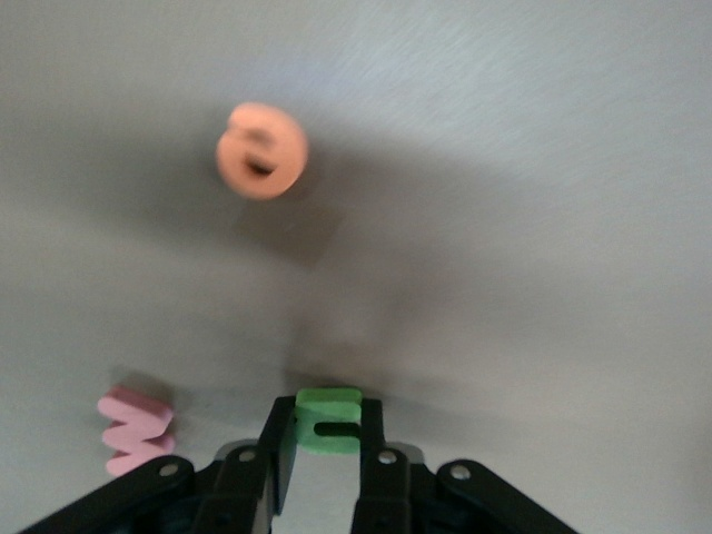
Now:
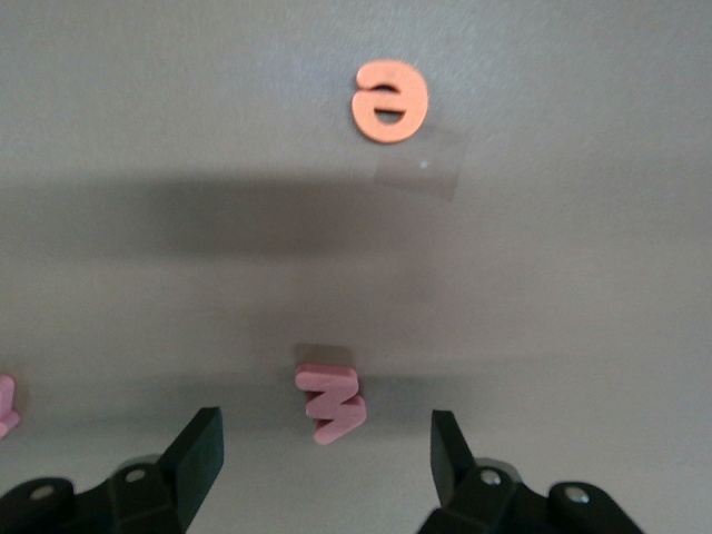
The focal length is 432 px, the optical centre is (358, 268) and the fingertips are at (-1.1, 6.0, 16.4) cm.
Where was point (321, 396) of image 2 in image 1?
[122, 426]
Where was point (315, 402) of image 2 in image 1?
[114, 431]
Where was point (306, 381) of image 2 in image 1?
[110, 406]
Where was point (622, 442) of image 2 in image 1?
out of view
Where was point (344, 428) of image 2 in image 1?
[140, 466]
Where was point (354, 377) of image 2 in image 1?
[166, 417]
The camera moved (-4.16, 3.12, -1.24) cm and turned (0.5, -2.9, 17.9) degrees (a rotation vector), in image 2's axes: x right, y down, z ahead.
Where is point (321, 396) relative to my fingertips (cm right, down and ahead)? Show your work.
Same point in image 1: (122, 426)
Lens distortion: small
Without the rotation = (122, 426) rotated by (-0.5, 2.9, -17.9) degrees = (207, 487)
Disparity in x = 207 - 321 = -114 px
Pixels from centre = 207 - 358 = -151 px
Depth = (focal length * move right - pixels from centre * move ahead) / disparity = (432 * (-4.16) - (-151) * (-1.24)) / (-114) = (-1797.12 - 187.24) / (-114) = -1984.36 / (-114) = 17.4 cm
Right of the camera = (x - centre x) * depth / focal length = (321 - 358) * 17.4 / 432 = -1.5 cm
Down from the camera = (y - centre y) * depth / focal length = (396 - 268) * 17.4 / 432 = 5.2 cm
From the fingertips = (right, down, depth) - fingertips = (-1.5, 5.2, 17.4) - (-1.1, 6.0, 16.4) = (-0.4, -0.8, 1.0) cm
Between the fingers? maybe
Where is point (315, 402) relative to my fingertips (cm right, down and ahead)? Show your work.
Same point in image 1: (114, 431)
Lens distortion: small
Without the rotation = (114, 431) rotated by (-0.5, 2.9, -17.9) degrees = (201, 494)
Disparity in x = 201 - 315 = -114 px
Pixels from centre = 201 - 358 = -157 px
Depth = (focal length * move right - pixels from centre * move ahead) / disparity = (432 * (-4.16) - (-157) * (-1.24)) / (-114) = (-1797.12 - 194.68) / (-114) = -1991.8 / (-114) = 17.5 cm
Right of the camera = (x - centre x) * depth / focal length = (315 - 358) * 17.5 / 432 = -1.7 cm
Down from the camera = (y - centre y) * depth / focal length = (402 - 268) * 17.5 / 432 = 5.4 cm
From the fingertips = (right, down, depth) - fingertips = (-1.7, 5.4, 17.5) - (-1.1, 6.0, 16.4) = (-0.6, -0.6, 1.1) cm
Between the fingers? maybe
